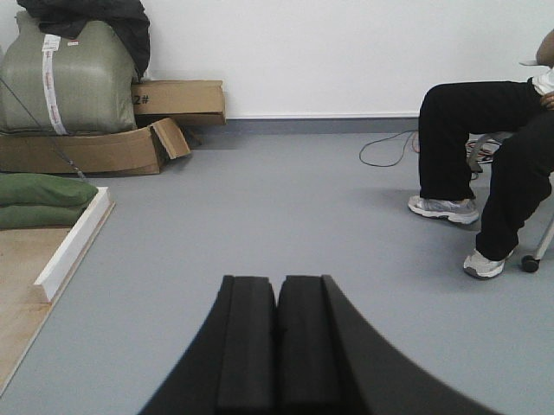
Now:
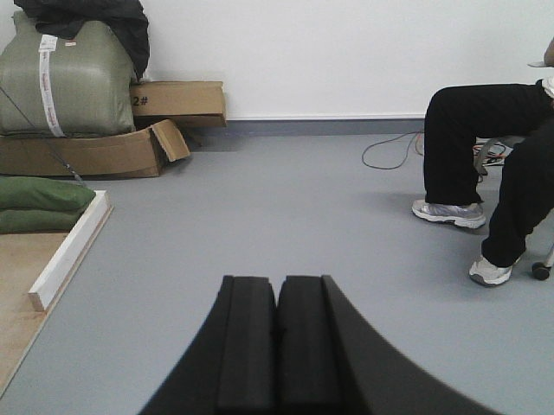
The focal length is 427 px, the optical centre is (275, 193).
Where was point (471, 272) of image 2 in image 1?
[464, 266]
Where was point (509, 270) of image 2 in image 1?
[502, 263]
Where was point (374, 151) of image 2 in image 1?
[371, 149]
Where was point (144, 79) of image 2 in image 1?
[145, 78]
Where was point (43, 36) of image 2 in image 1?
[46, 36]
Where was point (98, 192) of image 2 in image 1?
[100, 188]
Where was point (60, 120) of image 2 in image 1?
[62, 118]
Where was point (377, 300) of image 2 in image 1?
[373, 292]
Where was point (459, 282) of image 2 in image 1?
[453, 275]
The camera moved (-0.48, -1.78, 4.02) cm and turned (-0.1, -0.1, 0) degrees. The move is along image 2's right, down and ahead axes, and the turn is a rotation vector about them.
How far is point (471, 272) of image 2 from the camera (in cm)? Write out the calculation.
Match in image 1: (464, 266)
Lens distortion: small
Corrected for the turn = (464, 266) rotated by (0.1, 0.1, 0) degrees = (465, 265)
Disparity in y = 265 - 272 = -7 px, too small to triangulate
Depth by eye ≈ 148.6 cm
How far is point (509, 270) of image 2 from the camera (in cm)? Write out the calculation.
Match in image 1: (502, 263)
Lens distortion: small
Corrected for the turn = (502, 263) rotated by (0.1, 0.1, 0) degrees = (503, 262)
Disparity in y = 262 - 270 = -8 px, too small to triangulate
Depth by eye ≈ 147.6 cm
